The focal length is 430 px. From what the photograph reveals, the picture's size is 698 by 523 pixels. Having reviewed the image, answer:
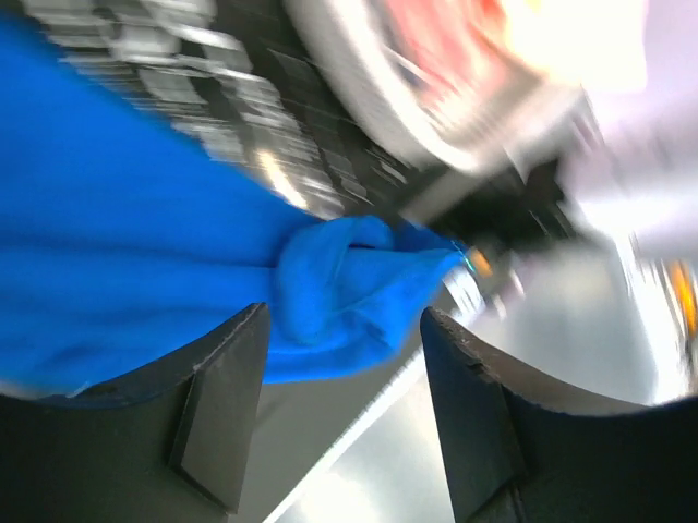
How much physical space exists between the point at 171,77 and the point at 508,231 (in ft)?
0.944

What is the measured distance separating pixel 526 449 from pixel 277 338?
27.5 cm

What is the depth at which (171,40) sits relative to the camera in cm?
30.5

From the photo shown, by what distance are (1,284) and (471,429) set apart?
281 mm

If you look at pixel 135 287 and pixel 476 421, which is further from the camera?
pixel 135 287

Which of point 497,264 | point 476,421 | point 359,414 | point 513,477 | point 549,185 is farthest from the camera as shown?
point 497,264

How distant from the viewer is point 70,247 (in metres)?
0.268

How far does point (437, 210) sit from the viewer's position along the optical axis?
1.355ft

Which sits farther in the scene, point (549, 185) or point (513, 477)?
point (549, 185)

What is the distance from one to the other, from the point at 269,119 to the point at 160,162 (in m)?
0.094

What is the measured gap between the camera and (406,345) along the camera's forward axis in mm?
411

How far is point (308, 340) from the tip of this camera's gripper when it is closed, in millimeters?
178

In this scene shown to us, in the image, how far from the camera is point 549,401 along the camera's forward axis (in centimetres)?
7.2

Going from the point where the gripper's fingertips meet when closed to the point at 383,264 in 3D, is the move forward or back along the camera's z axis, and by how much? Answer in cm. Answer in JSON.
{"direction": "forward", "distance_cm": 17.9}

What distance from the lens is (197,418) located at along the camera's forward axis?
0.084m

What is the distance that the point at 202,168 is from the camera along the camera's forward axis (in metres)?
0.314

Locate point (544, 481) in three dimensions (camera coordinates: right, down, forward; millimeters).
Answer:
(28, 31, 61)

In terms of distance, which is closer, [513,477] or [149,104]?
[513,477]

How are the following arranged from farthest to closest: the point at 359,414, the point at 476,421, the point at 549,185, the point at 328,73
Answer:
the point at 359,414
the point at 328,73
the point at 549,185
the point at 476,421

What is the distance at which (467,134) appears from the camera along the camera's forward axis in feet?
1.132

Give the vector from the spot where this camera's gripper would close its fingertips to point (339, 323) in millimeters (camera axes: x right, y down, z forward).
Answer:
(-7, 25, 178)

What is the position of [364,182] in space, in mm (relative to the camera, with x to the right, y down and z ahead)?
(13, -76, 390)

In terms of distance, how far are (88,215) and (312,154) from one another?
0.575 ft

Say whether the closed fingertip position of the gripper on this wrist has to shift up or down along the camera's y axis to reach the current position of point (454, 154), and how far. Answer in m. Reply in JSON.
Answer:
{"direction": "up", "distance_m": 0.103}

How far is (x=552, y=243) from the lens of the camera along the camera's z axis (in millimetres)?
331

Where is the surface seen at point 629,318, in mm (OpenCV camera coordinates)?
(427, 82, 645)

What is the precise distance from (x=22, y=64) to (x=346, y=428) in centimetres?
35.1
